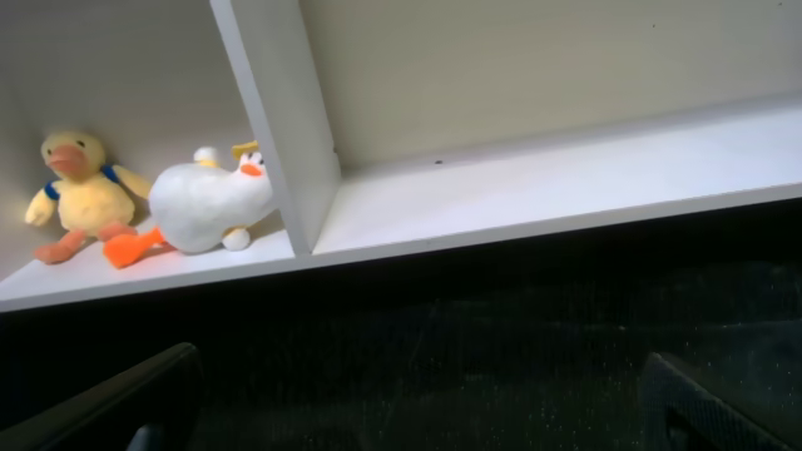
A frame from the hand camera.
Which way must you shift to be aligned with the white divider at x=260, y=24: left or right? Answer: left
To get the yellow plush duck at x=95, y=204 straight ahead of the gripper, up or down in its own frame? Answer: down
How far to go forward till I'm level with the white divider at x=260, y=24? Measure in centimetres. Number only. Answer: 24.3
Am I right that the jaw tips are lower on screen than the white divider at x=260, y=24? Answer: yes
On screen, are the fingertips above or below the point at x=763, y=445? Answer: above
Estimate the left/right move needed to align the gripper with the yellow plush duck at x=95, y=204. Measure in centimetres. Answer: 31.4 to the left
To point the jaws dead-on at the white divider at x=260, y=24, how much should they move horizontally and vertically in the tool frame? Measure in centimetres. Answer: 10.1 to the left; 6.8 up
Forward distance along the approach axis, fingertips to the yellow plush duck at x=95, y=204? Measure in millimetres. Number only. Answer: 301
